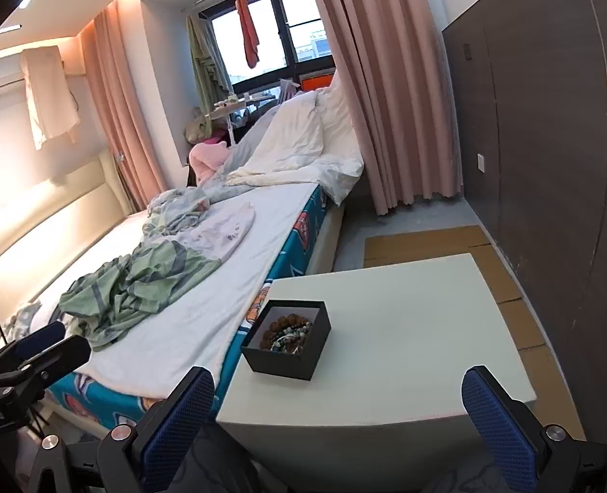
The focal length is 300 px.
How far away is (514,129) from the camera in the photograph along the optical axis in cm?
85.8

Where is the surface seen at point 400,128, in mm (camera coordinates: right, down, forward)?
(565, -735, 1639)

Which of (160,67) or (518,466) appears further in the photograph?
(160,67)

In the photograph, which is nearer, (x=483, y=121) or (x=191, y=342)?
(x=191, y=342)

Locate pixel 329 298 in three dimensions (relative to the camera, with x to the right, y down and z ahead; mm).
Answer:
(51, 100, 568)

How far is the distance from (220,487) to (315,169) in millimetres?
1354

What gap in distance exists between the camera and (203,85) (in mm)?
2162

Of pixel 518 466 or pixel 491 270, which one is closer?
pixel 518 466

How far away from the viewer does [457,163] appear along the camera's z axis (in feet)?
5.643

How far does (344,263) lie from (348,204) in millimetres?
650

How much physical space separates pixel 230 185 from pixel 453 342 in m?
1.582

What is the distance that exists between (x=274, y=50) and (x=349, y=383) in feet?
10.142

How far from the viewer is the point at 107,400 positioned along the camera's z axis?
476 millimetres

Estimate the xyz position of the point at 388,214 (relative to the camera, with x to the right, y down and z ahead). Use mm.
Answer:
(553, -216, 1907)

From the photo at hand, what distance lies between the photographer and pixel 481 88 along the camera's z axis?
1.084 meters

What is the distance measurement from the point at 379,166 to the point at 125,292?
1507 millimetres

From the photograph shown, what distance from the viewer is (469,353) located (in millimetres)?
349

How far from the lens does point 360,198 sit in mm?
1982

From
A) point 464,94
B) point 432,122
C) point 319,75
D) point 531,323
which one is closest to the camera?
point 531,323

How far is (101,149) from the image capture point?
2.175m

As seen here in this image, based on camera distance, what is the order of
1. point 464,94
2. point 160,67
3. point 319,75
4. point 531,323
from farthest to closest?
point 319,75
point 160,67
point 464,94
point 531,323

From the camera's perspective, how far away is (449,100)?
5.066 feet

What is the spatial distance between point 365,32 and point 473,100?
2.436 feet
